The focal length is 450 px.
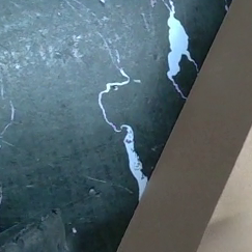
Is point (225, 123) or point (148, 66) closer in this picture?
point (225, 123)

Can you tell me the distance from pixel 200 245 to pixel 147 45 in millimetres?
99

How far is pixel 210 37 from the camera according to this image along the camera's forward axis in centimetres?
22.5

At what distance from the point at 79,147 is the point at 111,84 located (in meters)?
0.032

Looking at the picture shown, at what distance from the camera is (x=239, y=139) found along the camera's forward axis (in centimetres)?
16.4

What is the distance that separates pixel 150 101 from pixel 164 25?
0.036 m

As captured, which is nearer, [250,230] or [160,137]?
[250,230]

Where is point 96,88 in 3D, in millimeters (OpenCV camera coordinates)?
(-12, -16, 203)

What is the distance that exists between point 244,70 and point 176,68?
4.1 centimetres

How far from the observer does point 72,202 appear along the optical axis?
0.655 feet

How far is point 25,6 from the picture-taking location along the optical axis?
19.0cm

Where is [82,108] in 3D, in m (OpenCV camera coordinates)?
(-0.018, -0.007, 0.200)

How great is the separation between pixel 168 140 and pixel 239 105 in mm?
50

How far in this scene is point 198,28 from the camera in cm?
22.2

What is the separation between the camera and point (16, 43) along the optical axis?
0.621ft

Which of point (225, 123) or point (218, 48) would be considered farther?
point (218, 48)

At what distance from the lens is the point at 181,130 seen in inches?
8.14

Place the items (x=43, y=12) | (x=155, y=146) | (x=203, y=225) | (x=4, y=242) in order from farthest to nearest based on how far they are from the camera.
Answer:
(x=155, y=146)
(x=43, y=12)
(x=203, y=225)
(x=4, y=242)

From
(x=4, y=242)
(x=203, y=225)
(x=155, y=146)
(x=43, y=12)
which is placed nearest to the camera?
(x=4, y=242)

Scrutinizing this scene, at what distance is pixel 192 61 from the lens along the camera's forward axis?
0.726 feet

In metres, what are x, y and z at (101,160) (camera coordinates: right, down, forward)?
(-0.010, 0.016, 0.204)

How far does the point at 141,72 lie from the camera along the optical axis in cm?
21.1

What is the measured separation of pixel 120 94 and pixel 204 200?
6.8 cm
